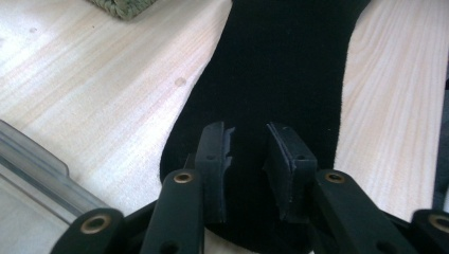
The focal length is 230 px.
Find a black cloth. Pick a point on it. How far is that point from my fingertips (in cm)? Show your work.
Where the fingertips would meet: at (244, 142), depth ≈ 11.4 cm
Black cloth: at (270, 80), depth ≈ 12.3 cm
Ahead = object depth − fingertip depth = 12.3 − 11.4 = 0.9 cm
Right of the fingertips ≈ 1.5 cm
Down from the fingertips ≈ -3.2 cm
Straight-line distance = √(ahead² + right² + down²) = √(0.9² + 1.5² + (-3.2)²) = 3.6 cm
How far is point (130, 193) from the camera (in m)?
0.099
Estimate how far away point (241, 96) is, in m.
0.112
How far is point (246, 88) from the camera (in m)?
0.116
